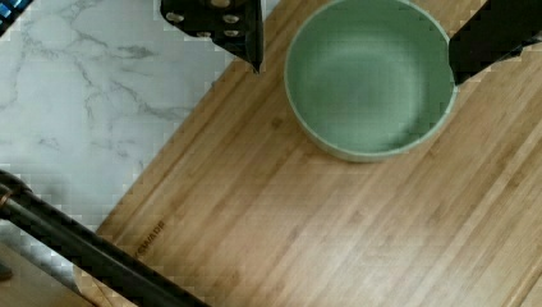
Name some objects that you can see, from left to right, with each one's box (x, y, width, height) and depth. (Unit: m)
1. black rod: [0, 170, 208, 137], 0.242 m
2. wooden cutting board: [98, 0, 444, 307], 0.310 m
3. green bowl: [284, 0, 172, 162], 0.315 m

